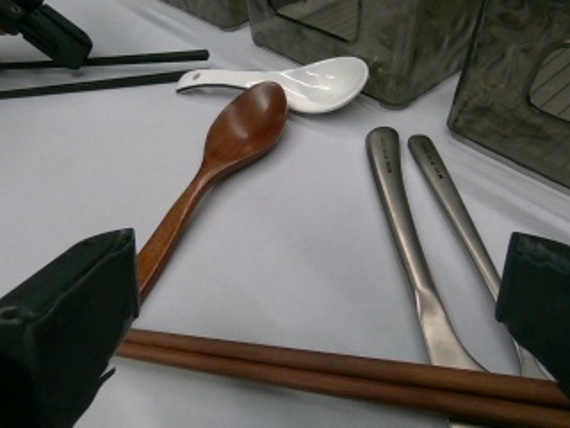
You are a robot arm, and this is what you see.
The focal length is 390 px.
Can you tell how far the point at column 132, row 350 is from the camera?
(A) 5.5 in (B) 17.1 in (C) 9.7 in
A
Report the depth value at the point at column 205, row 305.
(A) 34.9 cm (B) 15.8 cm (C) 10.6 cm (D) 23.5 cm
B
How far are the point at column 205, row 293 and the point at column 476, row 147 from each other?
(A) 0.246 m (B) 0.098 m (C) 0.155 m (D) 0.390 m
C
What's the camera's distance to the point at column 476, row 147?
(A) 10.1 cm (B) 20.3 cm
B
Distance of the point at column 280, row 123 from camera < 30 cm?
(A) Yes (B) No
A
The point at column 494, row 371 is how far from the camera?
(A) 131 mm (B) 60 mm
A
